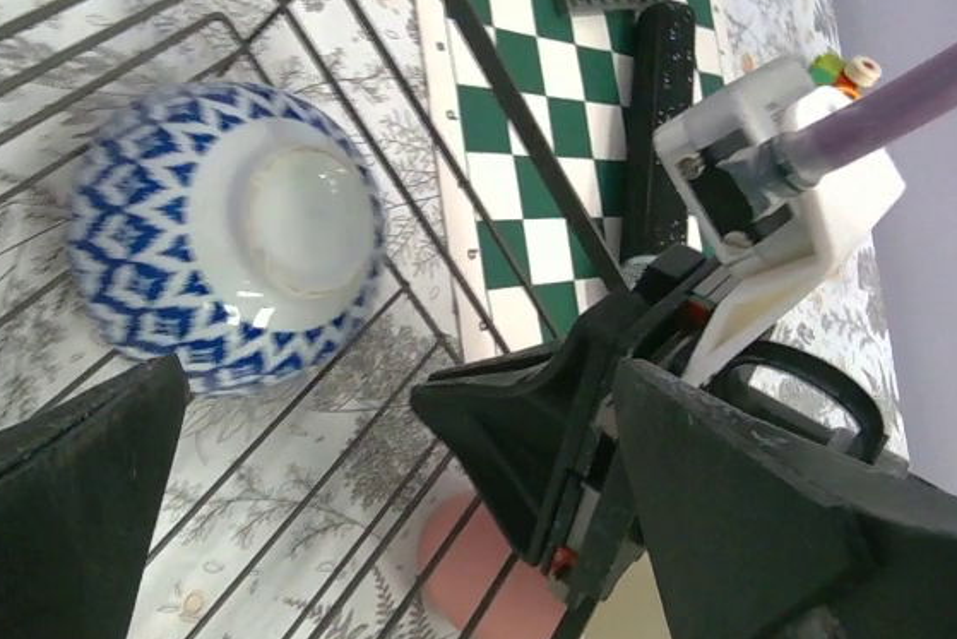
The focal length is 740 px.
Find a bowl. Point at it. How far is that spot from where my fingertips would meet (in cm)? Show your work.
Where the fingertips would meet: at (393, 374), depth ~ 14.9 cm
Bowl: at (226, 226), depth ~ 21.8 cm
Ahead = object depth - fingertip depth = 21.8 - 14.9 = 6.9 cm
Right of the fingertips ~ -5.0 cm
Down from the fingertips ~ -3.5 cm
Total distance = sqrt(ahead**2 + right**2 + down**2) = sqrt(6.9**2 + (-5.0)**2 + (-3.5)**2) = 9.2 cm
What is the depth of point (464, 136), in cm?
39.4
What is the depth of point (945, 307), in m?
0.716
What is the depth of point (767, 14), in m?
0.652
